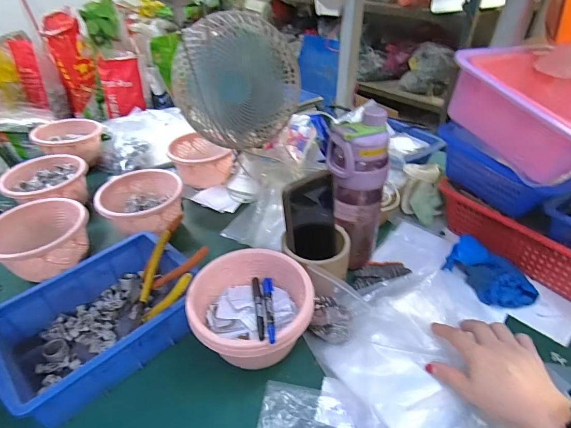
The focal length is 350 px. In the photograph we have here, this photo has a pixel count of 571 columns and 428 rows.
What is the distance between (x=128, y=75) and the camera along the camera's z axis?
2.199 meters

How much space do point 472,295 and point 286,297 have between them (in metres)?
0.289

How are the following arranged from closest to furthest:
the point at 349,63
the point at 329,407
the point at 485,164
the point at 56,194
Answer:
1. the point at 329,407
2. the point at 485,164
3. the point at 56,194
4. the point at 349,63

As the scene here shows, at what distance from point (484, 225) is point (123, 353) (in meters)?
0.566

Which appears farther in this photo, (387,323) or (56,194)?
(56,194)

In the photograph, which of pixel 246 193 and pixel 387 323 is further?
pixel 246 193

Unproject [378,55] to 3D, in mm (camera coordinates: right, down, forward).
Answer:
(595, -1016, 2298)

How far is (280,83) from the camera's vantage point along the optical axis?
2.062 ft

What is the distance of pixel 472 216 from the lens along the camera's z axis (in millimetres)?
583

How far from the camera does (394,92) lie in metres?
2.216

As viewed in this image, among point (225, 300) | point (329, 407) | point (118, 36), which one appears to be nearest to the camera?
point (329, 407)

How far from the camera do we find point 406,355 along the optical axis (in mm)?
429

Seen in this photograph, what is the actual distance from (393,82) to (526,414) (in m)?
2.156

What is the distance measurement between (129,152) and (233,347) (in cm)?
62.2

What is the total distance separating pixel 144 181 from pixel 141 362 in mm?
366

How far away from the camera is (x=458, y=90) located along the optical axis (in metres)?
0.493

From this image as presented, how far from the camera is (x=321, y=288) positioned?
485 millimetres

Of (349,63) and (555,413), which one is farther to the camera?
(349,63)

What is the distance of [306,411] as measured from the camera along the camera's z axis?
0.392 m

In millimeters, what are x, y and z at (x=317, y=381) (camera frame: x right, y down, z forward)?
(39, 208, 422)

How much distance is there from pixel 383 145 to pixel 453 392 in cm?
30.1

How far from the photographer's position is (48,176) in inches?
28.27
